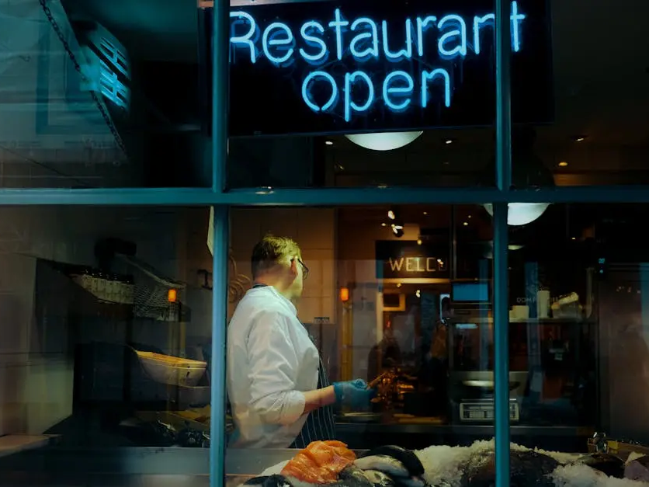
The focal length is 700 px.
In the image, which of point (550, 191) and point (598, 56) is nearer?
point (550, 191)

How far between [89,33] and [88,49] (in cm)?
7

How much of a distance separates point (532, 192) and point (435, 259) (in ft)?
12.2

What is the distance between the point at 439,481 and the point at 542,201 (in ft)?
3.63

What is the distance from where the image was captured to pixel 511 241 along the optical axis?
2759 mm

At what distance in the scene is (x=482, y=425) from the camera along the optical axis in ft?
12.8

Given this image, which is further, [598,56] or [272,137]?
[598,56]

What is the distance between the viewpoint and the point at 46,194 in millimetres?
2548

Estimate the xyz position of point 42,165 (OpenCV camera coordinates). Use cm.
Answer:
(-119, -33, 299)

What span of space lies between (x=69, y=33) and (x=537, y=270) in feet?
14.2

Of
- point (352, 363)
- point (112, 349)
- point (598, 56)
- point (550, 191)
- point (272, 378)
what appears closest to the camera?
point (550, 191)

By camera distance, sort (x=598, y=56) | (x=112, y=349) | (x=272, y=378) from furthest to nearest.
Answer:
(x=112, y=349) → (x=598, y=56) → (x=272, y=378)

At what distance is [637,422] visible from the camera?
586 cm

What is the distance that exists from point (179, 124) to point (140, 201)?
1.25 feet

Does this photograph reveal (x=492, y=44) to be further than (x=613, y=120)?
No

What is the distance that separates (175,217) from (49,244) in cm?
146

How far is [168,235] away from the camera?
12.6 ft

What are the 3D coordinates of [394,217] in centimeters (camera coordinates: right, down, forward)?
(47, -18, 464)

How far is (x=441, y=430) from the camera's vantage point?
4530 millimetres

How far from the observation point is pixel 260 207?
2622 millimetres

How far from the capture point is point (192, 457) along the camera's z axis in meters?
3.10

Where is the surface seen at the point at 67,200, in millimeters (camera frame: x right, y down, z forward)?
(-917, -155, 2520)

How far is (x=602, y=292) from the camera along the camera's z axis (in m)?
6.00
